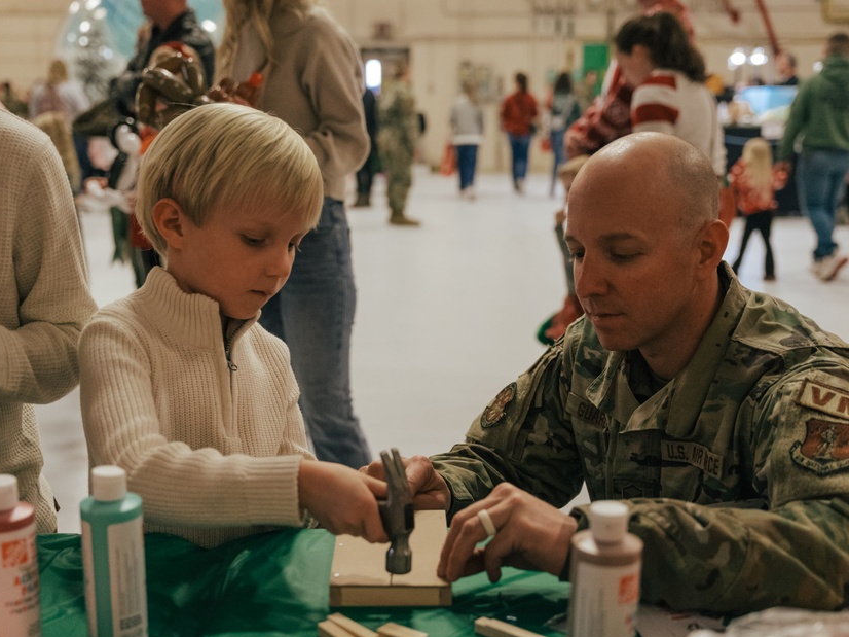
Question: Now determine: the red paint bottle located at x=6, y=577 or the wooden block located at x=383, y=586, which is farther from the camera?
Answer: the wooden block

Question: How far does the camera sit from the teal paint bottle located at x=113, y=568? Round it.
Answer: roughly 138cm

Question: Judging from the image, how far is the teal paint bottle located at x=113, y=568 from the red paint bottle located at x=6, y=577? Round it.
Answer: roughly 10cm

